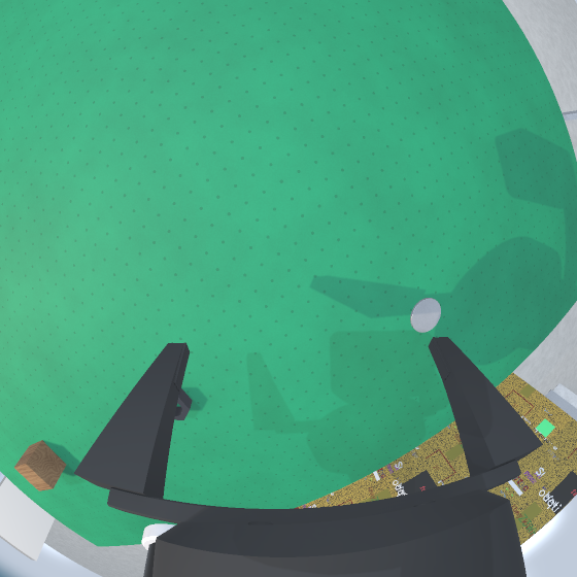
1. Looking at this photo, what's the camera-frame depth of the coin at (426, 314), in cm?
17.0cm.
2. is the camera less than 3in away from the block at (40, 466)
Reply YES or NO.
NO.
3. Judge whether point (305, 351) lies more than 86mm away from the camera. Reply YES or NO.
YES.
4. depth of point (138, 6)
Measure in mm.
95mm.
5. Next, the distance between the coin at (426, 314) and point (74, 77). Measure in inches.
10.8in.
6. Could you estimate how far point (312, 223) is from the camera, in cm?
14.8cm.
